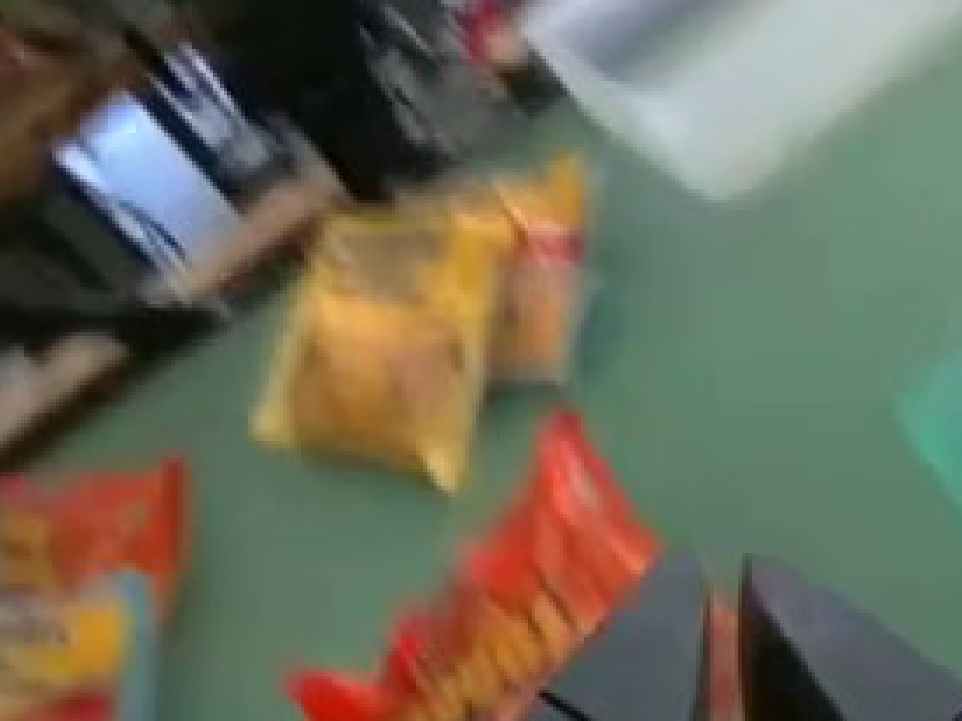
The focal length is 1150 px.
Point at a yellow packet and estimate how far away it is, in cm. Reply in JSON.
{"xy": [372, 397], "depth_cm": 50.0}
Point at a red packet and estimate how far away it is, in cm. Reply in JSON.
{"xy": [92, 526], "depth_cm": 51.8}
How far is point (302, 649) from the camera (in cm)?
46.0
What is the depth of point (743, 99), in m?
0.512
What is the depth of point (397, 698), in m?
0.342
